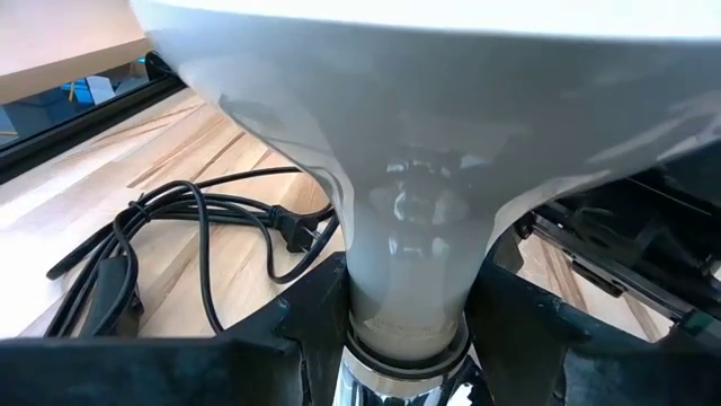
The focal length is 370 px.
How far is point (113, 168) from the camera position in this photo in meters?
0.373

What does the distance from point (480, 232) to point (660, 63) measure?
0.125ft

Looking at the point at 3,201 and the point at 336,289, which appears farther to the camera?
the point at 3,201

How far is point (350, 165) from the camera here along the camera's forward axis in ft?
0.203

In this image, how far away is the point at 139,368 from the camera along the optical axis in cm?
3.6

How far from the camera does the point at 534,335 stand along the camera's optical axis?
6.4 cm

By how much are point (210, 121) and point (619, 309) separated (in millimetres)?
481

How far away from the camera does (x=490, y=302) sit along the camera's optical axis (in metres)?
0.081

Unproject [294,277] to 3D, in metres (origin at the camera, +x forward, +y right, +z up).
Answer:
(0.220, -0.042, -0.043)

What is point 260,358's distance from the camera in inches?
1.73

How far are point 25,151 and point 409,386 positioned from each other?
467 mm

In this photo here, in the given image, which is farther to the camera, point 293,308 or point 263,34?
point 293,308

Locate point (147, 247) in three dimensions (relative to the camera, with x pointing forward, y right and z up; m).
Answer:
(0.249, -0.149, -0.028)

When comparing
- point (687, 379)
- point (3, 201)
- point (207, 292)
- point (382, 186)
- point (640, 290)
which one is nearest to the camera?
point (687, 379)

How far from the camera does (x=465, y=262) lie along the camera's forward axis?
7.7 centimetres

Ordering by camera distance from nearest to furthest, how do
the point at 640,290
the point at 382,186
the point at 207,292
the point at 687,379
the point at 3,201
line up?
1. the point at 687,379
2. the point at 382,186
3. the point at 640,290
4. the point at 207,292
5. the point at 3,201

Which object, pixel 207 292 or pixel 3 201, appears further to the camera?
pixel 3 201

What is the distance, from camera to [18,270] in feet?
0.818

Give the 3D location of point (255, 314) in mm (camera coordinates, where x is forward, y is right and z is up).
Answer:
(69, -21, -20)

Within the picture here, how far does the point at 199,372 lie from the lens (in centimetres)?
3.6

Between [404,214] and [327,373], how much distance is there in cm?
3.9

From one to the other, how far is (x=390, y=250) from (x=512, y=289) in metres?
0.028
